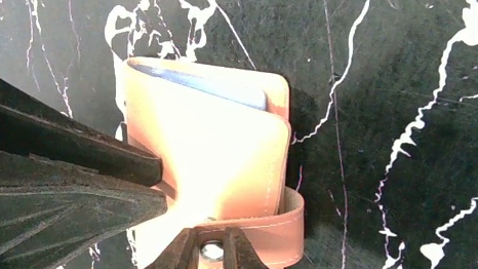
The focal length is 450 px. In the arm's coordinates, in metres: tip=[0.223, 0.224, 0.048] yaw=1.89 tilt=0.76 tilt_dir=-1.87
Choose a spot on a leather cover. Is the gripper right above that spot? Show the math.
Leather cover: pixel (216, 139)
Spot straight below the gripper: (219, 229)
Error right in the image: about -0.011 m
Error up in the image: about 0.026 m
Image right, in the arm's axes = (cos(yaw), sin(yaw)) = (cos(1.89), sin(1.89)) = (-0.314, 0.949)
Image up, in the arm's axes = (-sin(yaw), cos(yaw)) = (-0.949, -0.314)
Move = error right * image right + error up * image up = -0.011 * (-0.314, 0.949) + 0.026 * (-0.949, -0.314) = (-0.021, -0.019) m
New position = tip + move = (0.223, 0.224) + (-0.021, -0.019) = (0.202, 0.205) m
Length of the move = sqrt((-0.021)^2 + (-0.019)^2) = 0.028 m
Lined up (within 0.02 m)? 0.028 >= 0.02, so no
